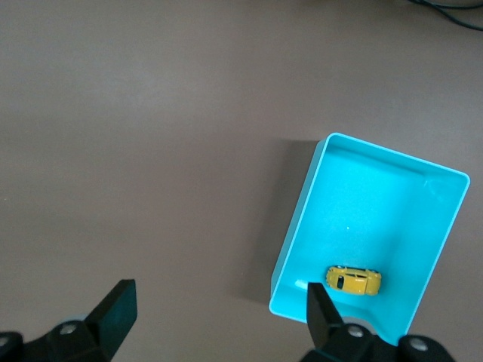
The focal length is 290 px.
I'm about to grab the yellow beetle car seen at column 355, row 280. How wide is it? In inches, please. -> ~1.9 in
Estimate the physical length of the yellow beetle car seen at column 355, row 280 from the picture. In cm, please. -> ~10.2 cm
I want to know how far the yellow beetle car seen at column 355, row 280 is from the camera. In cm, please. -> ~54.9 cm
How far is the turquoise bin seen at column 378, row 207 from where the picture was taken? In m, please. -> ~0.566 m
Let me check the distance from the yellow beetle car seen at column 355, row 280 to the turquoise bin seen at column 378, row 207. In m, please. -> ~0.147 m
